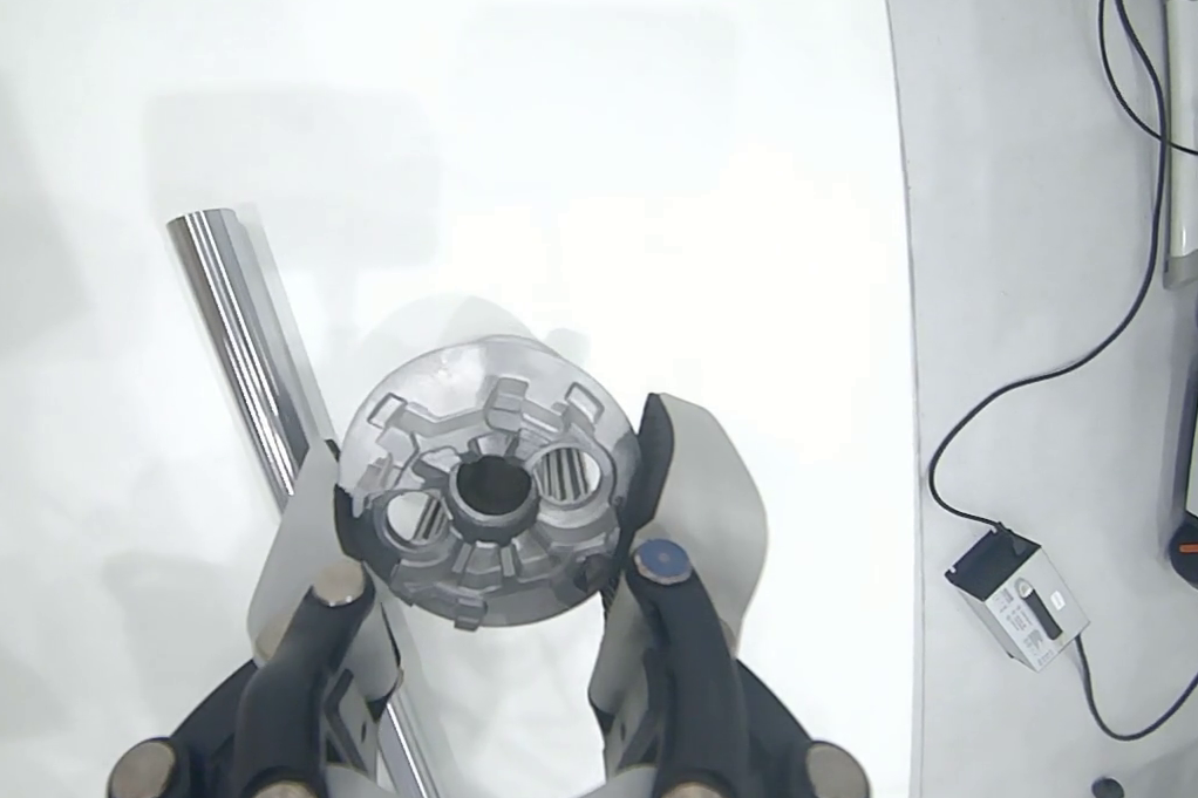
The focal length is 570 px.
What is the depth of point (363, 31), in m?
0.13
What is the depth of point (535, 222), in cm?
14.8
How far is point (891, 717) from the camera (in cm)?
21.0
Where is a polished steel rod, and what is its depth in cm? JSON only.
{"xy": [244, 325], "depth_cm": 14.0}
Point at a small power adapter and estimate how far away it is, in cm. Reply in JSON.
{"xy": [1015, 604], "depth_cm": 83.0}
